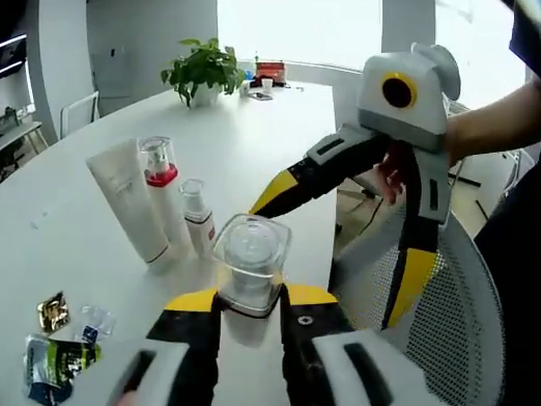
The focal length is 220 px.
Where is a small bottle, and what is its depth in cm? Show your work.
Pixel: (200, 222)
Endpoints: (186, 220), (211, 214)
Apparent span = √((211 − 186)² + (220 − 214)²) = 26 px
Physical span ≈ 3.1 cm
Depth = focal length × physical span / apparent span = 220 × 3.1 / 26 = 26.2 cm
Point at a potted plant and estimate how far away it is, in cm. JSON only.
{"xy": [200, 76], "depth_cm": 85.1}
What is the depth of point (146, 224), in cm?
23.6
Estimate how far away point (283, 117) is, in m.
0.828
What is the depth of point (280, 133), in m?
0.691
